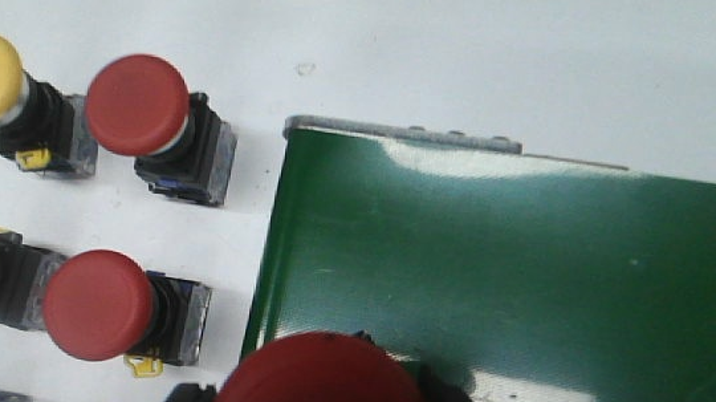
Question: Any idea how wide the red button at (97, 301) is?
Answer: 3.8 cm.

